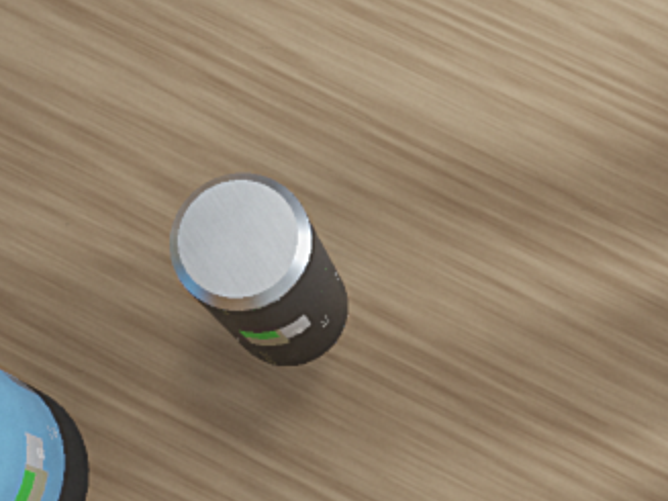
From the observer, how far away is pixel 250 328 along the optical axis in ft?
2.179

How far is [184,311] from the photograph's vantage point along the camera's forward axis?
76.7 centimetres

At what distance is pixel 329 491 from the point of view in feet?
2.430

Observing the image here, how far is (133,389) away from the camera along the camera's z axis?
76.2 cm

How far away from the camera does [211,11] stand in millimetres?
800

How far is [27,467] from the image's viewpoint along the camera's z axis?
66.8 centimetres
